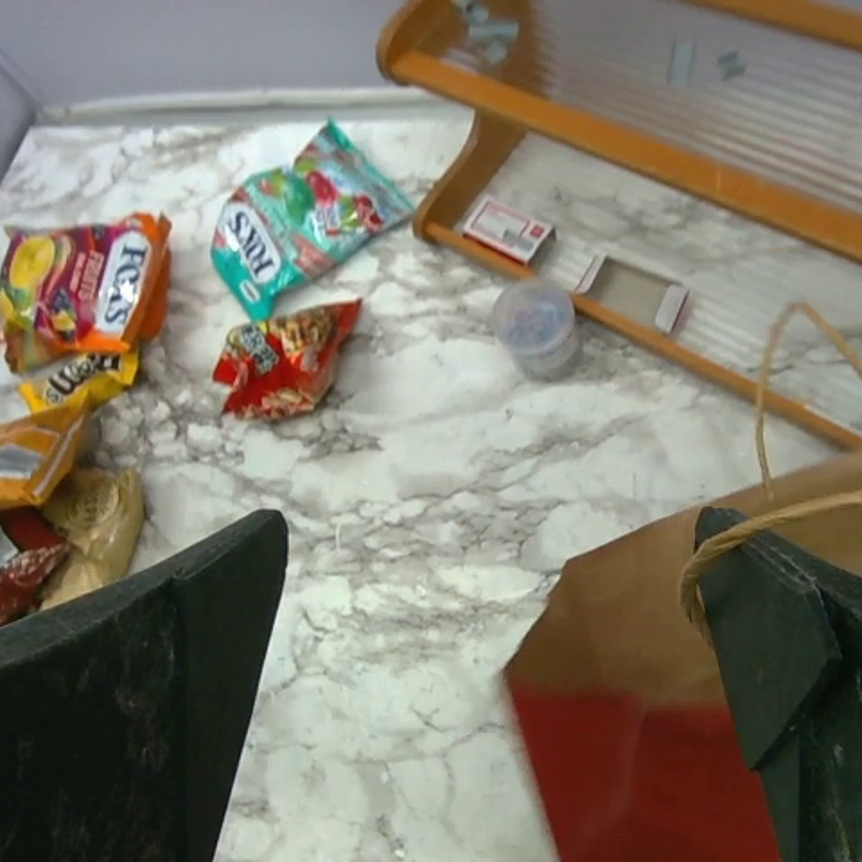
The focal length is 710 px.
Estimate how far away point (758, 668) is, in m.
0.114
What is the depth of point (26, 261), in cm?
58.8
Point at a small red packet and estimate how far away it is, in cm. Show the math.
Location: (282, 356)
Opposite edges: (281, 316), (304, 412)
Size in pixels = sqrt((304 - 281)^2 + (412 - 316)^2) = 99 px
Actual size: about 7.8 cm
Distance from the camera = focal length * actual size / size in pixels = 710 * 7.8 / 99 = 55.9 cm
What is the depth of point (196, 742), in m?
0.105
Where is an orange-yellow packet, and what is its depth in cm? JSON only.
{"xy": [79, 286], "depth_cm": 59.7}
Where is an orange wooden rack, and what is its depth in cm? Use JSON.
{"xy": [753, 162], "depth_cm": 39.0}
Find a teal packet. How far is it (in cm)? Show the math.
Location: (295, 216)
Opposite edges: (220, 275), (374, 166)
Size in pixels = sqrt((374 - 220)^2 + (275 - 166)^2) = 189 px
Actual size: about 16.9 cm
Distance from the camera = focal length * actual size / size in pixels = 710 * 16.9 / 189 = 63.5 cm
